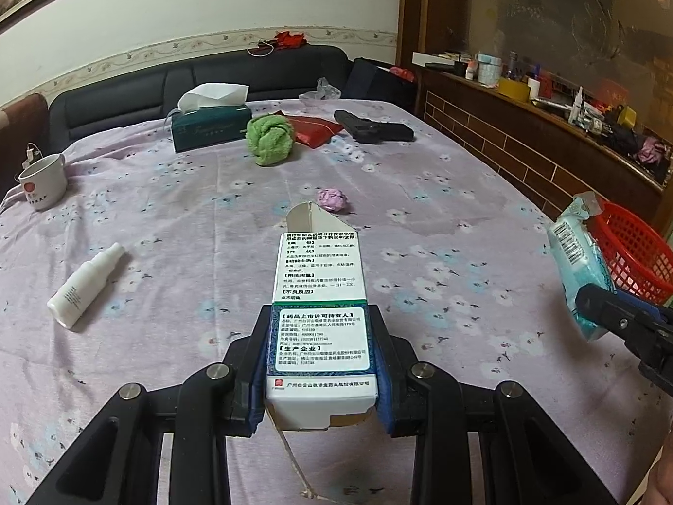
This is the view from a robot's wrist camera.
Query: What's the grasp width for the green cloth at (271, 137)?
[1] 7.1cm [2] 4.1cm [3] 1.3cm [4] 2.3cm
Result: 1
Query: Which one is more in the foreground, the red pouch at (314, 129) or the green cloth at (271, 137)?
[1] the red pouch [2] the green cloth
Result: 2
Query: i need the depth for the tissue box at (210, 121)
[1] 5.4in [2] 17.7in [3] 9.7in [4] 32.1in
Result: 2
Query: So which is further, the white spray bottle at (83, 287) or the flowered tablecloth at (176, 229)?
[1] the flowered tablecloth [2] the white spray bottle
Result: 1
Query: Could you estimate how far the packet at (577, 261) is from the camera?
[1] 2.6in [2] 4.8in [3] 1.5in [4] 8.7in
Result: 2
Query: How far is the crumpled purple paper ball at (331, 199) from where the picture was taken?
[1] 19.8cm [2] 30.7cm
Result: 2
